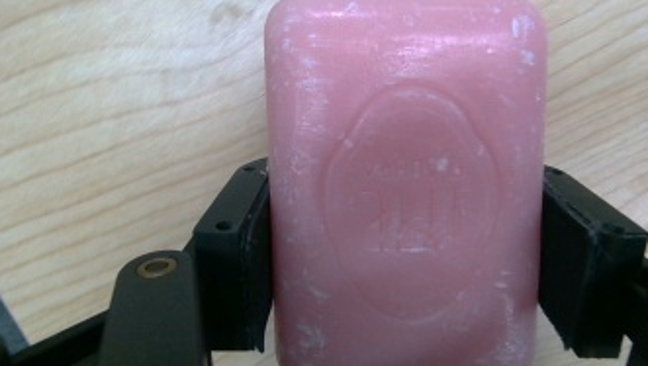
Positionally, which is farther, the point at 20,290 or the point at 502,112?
the point at 20,290

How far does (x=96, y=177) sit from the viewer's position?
0.389 ft

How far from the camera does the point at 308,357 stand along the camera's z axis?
0.073 metres

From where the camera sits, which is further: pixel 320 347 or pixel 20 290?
pixel 20 290

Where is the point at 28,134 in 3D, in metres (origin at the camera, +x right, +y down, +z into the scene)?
(-0.078, -0.013, 0.117)

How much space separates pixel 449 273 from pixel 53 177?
10.7 cm

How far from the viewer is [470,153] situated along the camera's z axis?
66mm

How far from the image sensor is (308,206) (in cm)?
6.8

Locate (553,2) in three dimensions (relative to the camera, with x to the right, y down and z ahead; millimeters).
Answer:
(57, -45, 101)

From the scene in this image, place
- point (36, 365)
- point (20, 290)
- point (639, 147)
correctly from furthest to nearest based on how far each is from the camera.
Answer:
point (20, 290) > point (639, 147) > point (36, 365)

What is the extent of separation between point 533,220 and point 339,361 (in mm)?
41

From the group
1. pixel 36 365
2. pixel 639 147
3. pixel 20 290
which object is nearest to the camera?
pixel 36 365

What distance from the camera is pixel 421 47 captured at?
6.4 centimetres

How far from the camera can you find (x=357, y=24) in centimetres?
6.5

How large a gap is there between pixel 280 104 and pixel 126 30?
2.56 inches

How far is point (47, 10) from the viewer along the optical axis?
0.110m

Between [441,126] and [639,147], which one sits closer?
[441,126]

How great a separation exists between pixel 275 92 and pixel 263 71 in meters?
0.044

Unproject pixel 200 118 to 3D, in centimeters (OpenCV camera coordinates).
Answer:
(-3.2, -1.7, 11.3)

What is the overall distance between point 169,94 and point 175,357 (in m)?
0.078

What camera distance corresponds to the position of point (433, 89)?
0.065 m

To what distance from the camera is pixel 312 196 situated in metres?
0.068

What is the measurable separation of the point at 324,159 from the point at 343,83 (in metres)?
0.012
